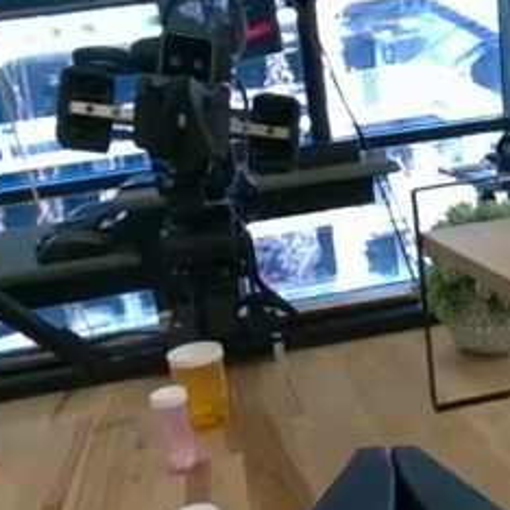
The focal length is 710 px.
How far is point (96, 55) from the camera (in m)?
0.56
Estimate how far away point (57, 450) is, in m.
0.60
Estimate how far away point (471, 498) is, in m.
0.09
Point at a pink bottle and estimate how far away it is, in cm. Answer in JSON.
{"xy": [168, 397], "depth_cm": 51.9}
